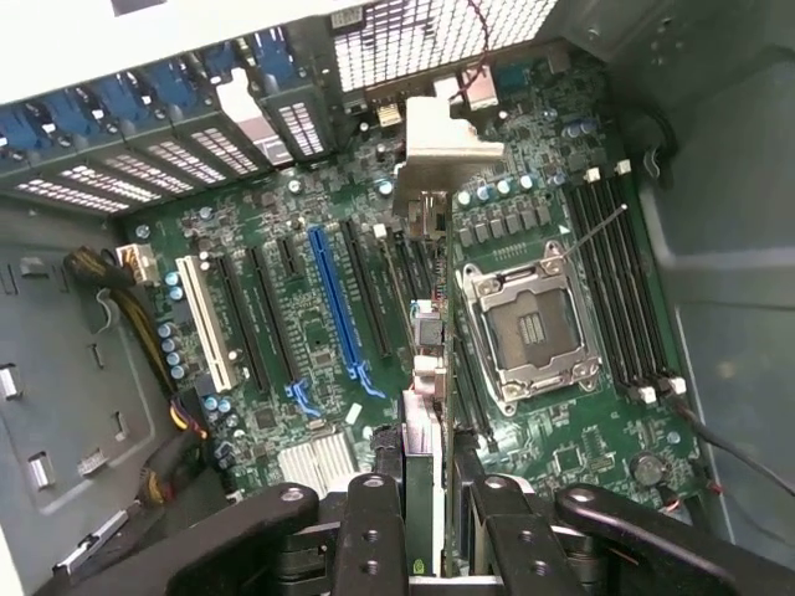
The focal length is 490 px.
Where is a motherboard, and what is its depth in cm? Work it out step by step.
Location: (293, 279)
Edge pixels: (197, 393), (653, 265)
Apparent size = √((653 − 197)² + (393 − 265)²) = 474 px
Real size ≈ 30.7 cm
Distance = focal length × real size ÷ apparent size = 490 × 30.7 ÷ 474 = 31.7 cm
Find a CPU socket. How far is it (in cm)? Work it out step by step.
Location: (534, 338)
Edge pixels: (514, 269), (549, 390)
Apparent size = √((549 − 514)² + (390 − 269)²) = 126 px
Real size ≈ 8.2 cm
Distance = focal length × real size ÷ apparent size = 490 × 8.2 ÷ 126 = 31.9 cm
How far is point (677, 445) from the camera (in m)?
0.327
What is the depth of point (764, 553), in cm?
29.5
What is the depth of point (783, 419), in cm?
24.9
